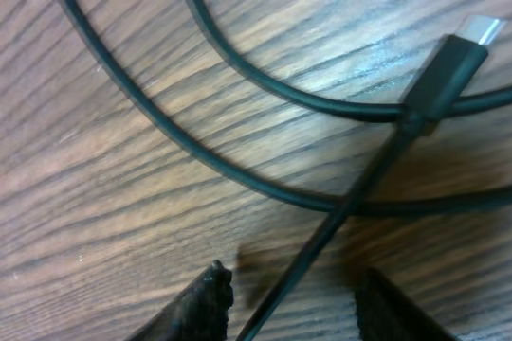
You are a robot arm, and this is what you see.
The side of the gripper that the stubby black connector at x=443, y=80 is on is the right.
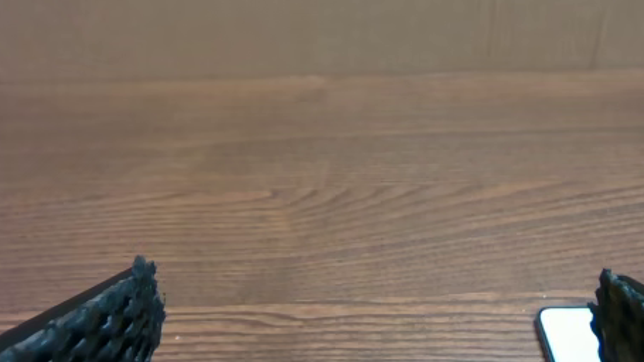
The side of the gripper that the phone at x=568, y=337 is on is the right.
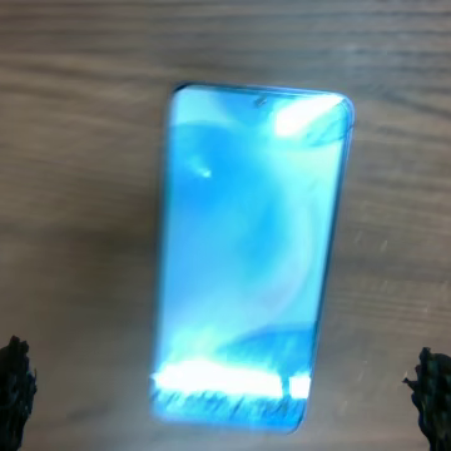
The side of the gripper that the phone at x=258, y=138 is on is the right.
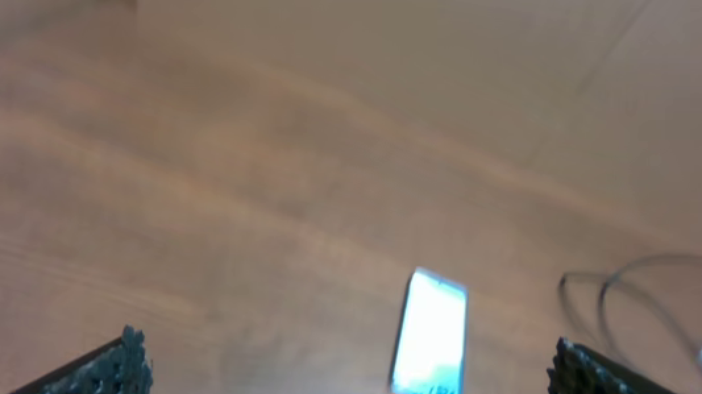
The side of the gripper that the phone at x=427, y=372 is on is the right.
